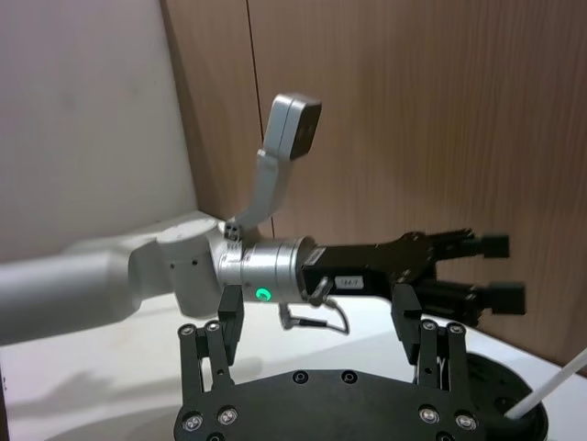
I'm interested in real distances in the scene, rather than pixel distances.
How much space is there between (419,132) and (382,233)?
6.85 inches

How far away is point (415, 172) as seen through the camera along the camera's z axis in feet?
1.593

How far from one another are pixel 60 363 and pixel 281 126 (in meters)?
0.460

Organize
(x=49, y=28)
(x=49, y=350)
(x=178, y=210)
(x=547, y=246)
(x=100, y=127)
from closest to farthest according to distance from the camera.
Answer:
(x=547, y=246), (x=49, y=350), (x=49, y=28), (x=100, y=127), (x=178, y=210)

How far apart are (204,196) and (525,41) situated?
831mm

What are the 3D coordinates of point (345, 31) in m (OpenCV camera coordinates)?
(0.068, -0.256, 0.487)

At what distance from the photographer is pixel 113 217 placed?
0.903 metres

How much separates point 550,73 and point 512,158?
3.46 inches

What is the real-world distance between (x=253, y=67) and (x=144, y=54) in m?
0.340

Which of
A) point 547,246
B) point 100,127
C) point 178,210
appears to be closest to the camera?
point 547,246

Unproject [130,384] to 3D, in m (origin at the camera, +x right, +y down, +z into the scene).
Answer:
(-0.202, 0.201, 0.438)

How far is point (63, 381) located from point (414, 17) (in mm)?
614

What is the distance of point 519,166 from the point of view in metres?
0.386

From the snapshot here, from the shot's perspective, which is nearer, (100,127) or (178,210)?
(100,127)

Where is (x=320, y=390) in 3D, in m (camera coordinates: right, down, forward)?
(0.008, 0.052, 0.110)

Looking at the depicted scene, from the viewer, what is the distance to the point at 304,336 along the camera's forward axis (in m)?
0.481

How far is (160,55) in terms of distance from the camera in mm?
856

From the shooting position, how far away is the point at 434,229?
1.629 ft

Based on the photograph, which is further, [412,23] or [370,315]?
[370,315]

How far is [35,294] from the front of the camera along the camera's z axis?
272 mm

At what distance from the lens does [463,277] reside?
0.489 meters

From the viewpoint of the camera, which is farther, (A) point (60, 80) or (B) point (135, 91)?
(B) point (135, 91)

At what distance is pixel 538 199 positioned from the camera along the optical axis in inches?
15.11
